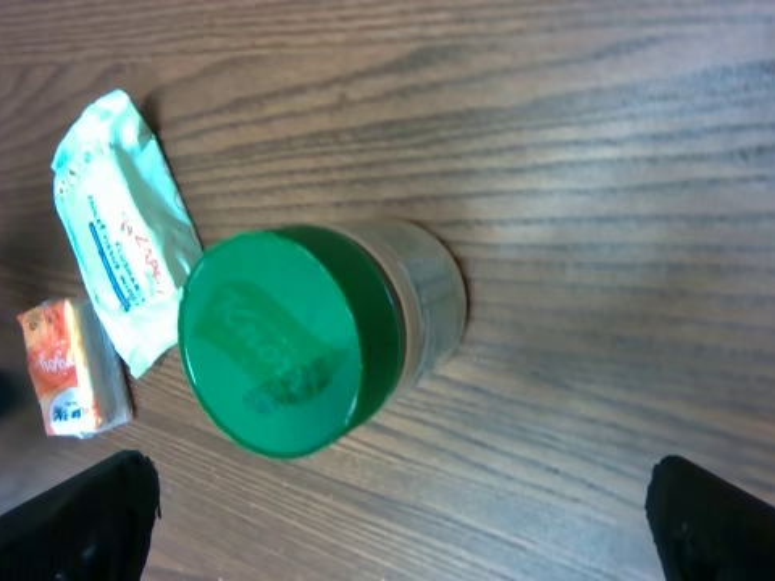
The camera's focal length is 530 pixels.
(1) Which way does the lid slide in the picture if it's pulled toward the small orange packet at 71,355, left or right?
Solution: left
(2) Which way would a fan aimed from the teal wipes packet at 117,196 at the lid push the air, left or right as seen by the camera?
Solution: right
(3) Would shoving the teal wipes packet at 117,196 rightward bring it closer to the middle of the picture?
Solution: yes
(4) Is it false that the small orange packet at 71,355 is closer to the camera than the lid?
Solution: yes
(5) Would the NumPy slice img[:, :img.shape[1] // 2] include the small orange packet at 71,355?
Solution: yes
